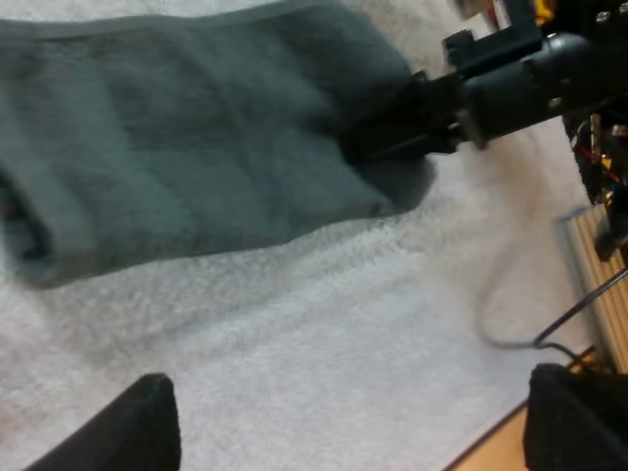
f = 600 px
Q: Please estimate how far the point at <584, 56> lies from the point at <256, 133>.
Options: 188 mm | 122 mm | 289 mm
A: 188 mm
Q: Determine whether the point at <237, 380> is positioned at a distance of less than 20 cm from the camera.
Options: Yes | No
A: No
